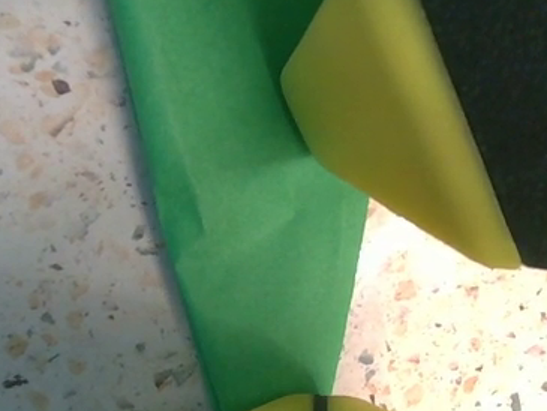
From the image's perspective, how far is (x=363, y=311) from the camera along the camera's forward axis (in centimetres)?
9.6

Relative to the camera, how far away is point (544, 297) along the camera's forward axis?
106 millimetres

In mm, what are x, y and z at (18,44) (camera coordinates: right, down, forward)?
(-33, -21, 77)

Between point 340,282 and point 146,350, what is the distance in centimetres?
3.1

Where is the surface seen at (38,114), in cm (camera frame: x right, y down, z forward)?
(-3.1, -1.2, 7.9)

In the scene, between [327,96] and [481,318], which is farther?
[481,318]

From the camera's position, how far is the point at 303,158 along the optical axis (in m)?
0.088

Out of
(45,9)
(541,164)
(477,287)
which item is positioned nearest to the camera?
(541,164)

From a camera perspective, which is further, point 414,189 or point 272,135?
point 272,135

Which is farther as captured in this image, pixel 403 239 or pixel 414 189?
pixel 403 239

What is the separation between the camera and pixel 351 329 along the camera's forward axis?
0.095 metres

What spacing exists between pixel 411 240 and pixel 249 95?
0.036 meters

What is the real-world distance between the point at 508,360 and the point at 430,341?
0.018 metres

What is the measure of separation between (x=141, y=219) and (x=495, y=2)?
0.183 ft

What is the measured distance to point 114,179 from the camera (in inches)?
3.24

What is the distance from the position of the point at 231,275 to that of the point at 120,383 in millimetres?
22

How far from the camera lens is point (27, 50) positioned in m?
0.078

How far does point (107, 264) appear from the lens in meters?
0.083

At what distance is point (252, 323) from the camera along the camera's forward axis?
88 mm

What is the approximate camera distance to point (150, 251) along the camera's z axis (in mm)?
85

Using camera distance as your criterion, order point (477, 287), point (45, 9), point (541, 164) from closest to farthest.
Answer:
point (541, 164), point (45, 9), point (477, 287)

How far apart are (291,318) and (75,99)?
0.044 m

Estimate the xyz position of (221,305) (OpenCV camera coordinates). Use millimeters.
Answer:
(-8, 15, 87)
